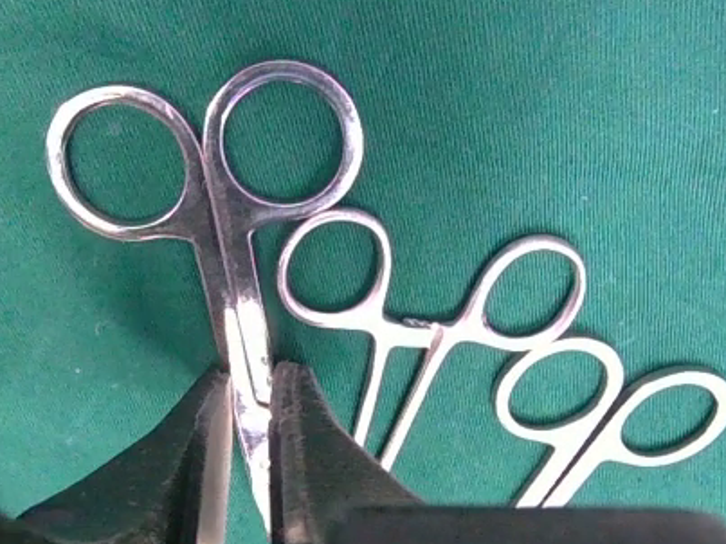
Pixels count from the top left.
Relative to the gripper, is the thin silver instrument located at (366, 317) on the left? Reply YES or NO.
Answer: NO.
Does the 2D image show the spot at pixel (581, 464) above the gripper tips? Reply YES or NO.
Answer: NO.
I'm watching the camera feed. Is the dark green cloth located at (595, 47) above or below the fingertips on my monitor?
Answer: Above.
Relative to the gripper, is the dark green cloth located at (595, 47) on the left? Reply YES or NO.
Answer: NO.
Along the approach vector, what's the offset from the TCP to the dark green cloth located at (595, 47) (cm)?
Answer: 1.9cm.
